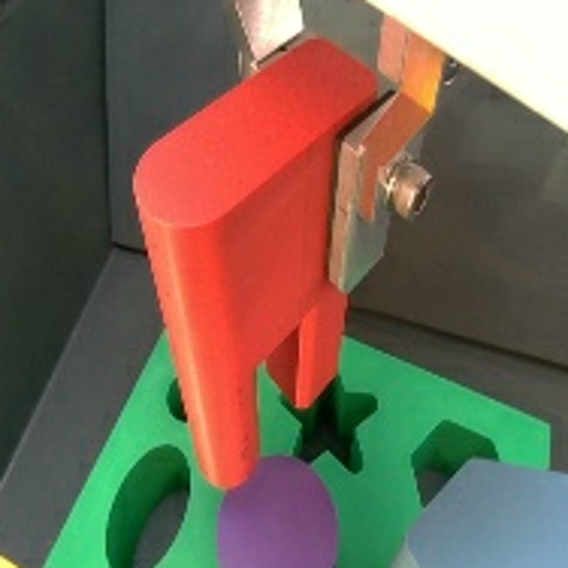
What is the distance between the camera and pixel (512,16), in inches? 2.7
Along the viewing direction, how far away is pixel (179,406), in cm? 29.2
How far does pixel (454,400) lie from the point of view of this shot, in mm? 270
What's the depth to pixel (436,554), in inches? 5.3
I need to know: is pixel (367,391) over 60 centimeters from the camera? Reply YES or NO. NO
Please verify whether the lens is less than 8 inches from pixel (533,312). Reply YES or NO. NO
